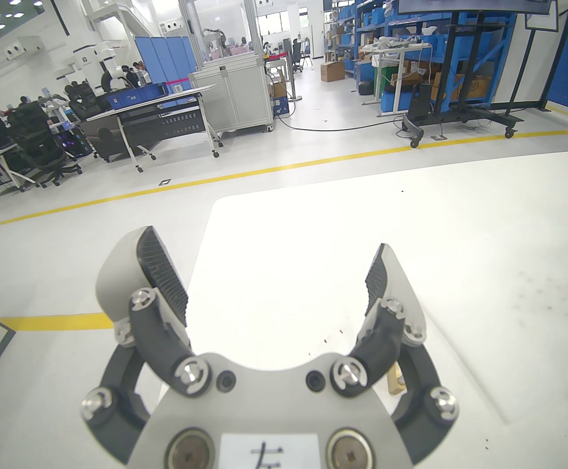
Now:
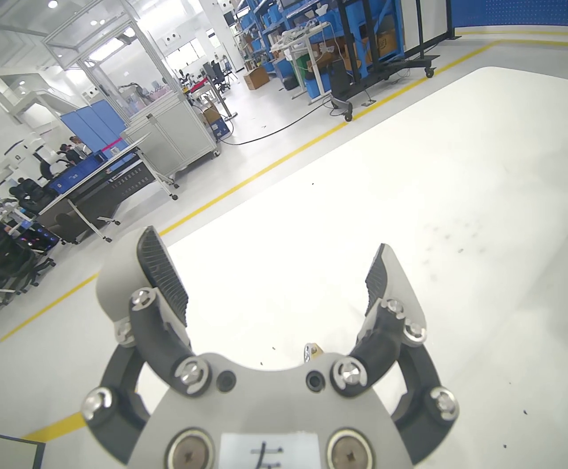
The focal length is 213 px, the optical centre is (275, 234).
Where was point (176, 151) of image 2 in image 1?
[233, 112]
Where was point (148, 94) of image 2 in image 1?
[229, 46]
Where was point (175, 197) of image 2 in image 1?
[217, 155]
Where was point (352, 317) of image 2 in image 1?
[428, 335]
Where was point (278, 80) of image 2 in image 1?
[353, 81]
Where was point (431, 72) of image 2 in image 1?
[511, 133]
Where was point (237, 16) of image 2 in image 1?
[337, 4]
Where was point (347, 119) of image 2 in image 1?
[412, 145]
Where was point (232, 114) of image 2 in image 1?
[297, 97]
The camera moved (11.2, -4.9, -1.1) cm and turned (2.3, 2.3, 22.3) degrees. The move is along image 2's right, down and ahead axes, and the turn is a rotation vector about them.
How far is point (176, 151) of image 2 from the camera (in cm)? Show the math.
Match in image 1: (233, 112)
Lens distortion: small
With the camera's turn undone = (233, 112) rotated by (-2.3, -2.3, -22.3) degrees = (184, 148)
Disparity in x = 184 - 176 = 8 px, too small to triangulate
Depth ≈ 286.2 cm
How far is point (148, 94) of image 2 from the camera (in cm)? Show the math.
Match in image 1: (229, 46)
Lens distortion: too large to triangulate
Depth ≈ 258.5 cm
